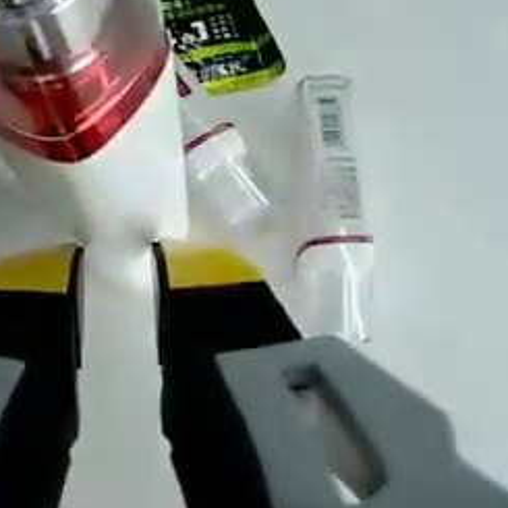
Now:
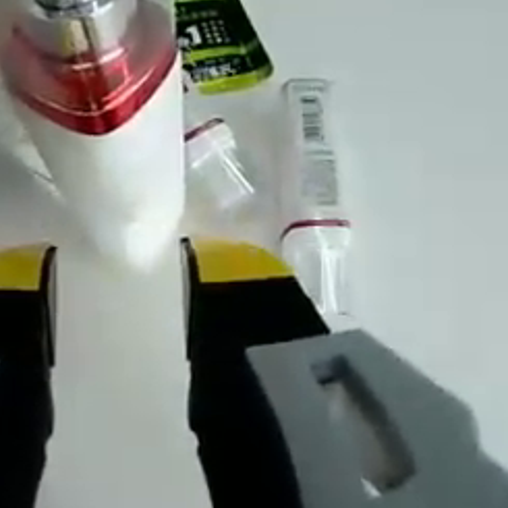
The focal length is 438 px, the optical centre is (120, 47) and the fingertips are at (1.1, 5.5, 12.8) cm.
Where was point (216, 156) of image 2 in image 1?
[225, 165]
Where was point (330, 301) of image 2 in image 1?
[352, 325]
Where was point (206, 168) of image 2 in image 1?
[213, 179]
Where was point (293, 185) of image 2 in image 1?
[312, 196]
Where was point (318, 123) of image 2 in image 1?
[337, 126]
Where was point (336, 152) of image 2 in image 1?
[358, 158]
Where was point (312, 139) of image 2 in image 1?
[331, 144]
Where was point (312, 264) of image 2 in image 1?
[330, 283]
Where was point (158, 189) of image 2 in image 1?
[154, 210]
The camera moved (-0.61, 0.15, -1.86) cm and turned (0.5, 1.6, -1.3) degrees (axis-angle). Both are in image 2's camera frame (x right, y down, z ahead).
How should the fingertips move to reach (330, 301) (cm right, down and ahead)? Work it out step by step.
Same point in image 1: (352, 325)
Lens distortion: too large to triangulate
Estimated depth: about 13.6 cm
Right of the camera: about 8.3 cm
Down from the camera: about 10.0 cm
From the fingertips = (right, down, depth) - fingertips = (8.3, 10.0, 13.6) - (1.1, 5.5, 12.8) = (7.2, 4.5, 0.8) cm
Would closing now pinch that exact spot? no
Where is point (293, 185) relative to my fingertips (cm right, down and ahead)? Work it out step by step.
Same point in image 1: (312, 196)
Lens distortion: too large to triangulate
Estimated depth: about 17.1 cm
Right of the camera: about 7.4 cm
Down from the camera: about 5.9 cm
From the fingertips = (right, down, depth) - fingertips = (7.4, 5.9, 17.1) - (1.1, 5.5, 12.8) = (6.3, 0.4, 4.3) cm
Would closing now pinch that exact spot? no
